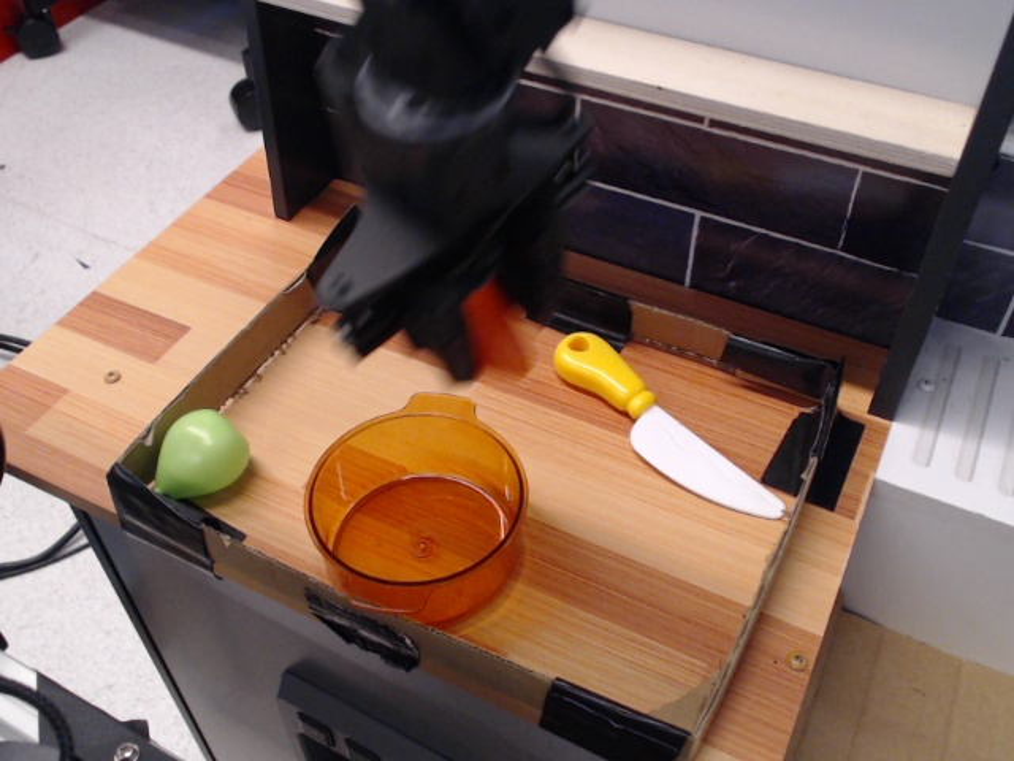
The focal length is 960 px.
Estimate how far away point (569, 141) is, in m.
0.296
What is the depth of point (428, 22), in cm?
21.6
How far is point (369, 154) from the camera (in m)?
0.273
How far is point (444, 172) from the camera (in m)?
0.254
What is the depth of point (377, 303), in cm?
28.8
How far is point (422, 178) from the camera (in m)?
0.258
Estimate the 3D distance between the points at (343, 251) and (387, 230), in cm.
1.4
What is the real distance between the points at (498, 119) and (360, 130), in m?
0.046
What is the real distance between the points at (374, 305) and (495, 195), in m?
0.049
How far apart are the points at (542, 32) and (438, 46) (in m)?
0.029
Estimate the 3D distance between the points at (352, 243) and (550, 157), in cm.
6.6
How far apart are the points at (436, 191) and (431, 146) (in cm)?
1.6
